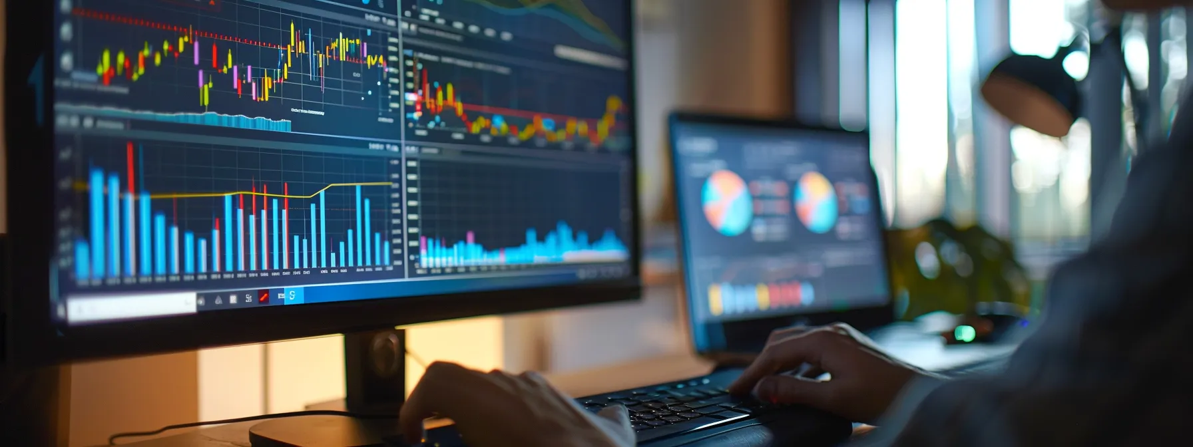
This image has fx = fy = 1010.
(1) Not the length, the width: how wide is the laptop?
A) 1.6 ft
B) 0.5 ft
C) 0.8 ft
D) 1.1 ft
Solution: D
